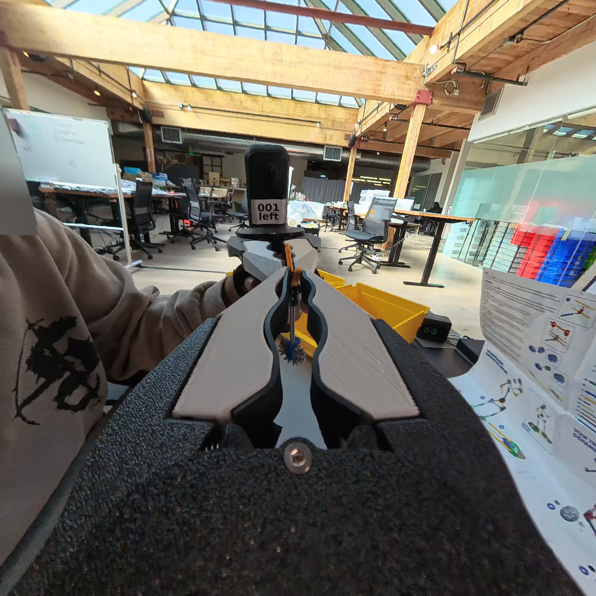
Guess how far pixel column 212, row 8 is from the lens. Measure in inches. Around 190.1in.
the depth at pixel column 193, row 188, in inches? Around 153.7in.
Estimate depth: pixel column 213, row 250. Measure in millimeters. Around 4233mm.
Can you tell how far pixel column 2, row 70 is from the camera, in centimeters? Around 409.4cm.
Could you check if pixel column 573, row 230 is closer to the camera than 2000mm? Nope.
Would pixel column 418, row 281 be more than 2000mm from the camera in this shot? Yep.
